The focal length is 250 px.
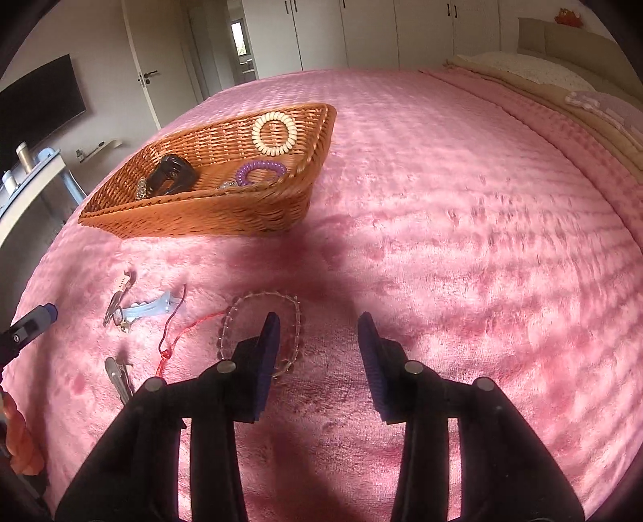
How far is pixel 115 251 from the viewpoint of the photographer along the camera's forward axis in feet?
0.703

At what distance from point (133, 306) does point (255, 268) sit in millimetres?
111

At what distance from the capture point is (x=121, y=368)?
0.119 m

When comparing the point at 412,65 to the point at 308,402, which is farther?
the point at 412,65

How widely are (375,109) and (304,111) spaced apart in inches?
8.59

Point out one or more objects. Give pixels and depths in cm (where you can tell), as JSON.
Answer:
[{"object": "pink bedspread", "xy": [462, 241], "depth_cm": 16.6}, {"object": "light blue clip", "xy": [149, 307], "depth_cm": 15.3}, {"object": "wicker basket", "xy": [201, 217], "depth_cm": 17.2}, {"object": "cream bead bracelet", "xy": [257, 133]}, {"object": "clear bead bracelet", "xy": [261, 296]}, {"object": "purple coil tie", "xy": [241, 173]}]

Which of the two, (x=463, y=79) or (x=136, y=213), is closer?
(x=136, y=213)

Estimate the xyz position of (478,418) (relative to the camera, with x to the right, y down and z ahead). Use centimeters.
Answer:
(4.8, 4.8, 5.3)

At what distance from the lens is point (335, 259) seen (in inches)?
6.71

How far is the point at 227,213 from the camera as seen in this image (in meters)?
0.160

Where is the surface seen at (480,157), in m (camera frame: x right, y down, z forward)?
(0.209, -0.137, 0.255)

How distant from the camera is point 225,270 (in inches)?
6.89

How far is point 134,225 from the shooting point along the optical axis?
0.193 meters

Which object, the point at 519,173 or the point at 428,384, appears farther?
the point at 519,173

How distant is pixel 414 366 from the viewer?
0.077 m

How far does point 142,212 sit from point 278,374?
150mm

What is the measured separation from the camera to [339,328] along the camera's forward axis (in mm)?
136

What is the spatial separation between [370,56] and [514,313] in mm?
2065
